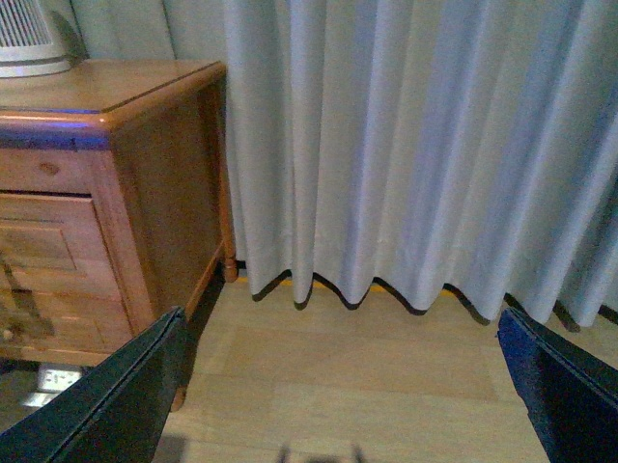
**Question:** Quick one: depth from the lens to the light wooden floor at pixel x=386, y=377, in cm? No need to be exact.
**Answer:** 74

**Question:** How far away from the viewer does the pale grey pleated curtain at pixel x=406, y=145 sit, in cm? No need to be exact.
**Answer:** 72

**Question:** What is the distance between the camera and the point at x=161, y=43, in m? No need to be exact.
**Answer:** 0.70

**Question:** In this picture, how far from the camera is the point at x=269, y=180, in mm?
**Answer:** 772

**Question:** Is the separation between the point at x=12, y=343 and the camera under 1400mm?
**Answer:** yes

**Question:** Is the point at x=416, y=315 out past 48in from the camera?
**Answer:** no

